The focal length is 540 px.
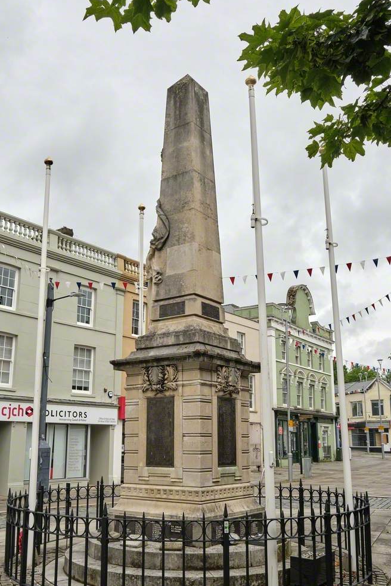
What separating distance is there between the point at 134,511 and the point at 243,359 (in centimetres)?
334

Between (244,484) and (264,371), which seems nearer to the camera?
(264,371)

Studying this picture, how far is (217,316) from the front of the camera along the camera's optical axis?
10505 millimetres

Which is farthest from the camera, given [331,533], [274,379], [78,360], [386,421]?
[386,421]

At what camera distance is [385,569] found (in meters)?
9.20

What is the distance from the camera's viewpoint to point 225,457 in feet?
30.9

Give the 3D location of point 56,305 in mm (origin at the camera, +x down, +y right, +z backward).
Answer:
(599, -6440, -25036)

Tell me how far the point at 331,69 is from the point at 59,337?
21.4 m

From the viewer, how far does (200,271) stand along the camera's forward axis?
1020 cm

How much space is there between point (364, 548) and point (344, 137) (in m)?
6.20

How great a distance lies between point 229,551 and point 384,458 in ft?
184

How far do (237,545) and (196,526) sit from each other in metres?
0.74

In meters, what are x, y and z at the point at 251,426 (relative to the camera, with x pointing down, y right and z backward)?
(9.38, 3.96, -37.99)

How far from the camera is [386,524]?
14.2 metres

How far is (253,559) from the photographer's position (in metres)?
8.10

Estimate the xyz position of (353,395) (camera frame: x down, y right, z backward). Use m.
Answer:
(14.83, 22.77, -78.27)

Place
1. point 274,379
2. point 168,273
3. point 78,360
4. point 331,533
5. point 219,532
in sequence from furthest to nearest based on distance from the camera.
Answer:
point 274,379
point 78,360
point 168,273
point 219,532
point 331,533

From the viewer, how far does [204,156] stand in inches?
433

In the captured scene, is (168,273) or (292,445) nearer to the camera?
(168,273)

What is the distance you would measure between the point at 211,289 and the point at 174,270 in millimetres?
811

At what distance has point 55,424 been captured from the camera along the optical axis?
80.0 ft

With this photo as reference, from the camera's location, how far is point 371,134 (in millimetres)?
6297

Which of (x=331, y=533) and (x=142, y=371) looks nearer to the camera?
(x=331, y=533)
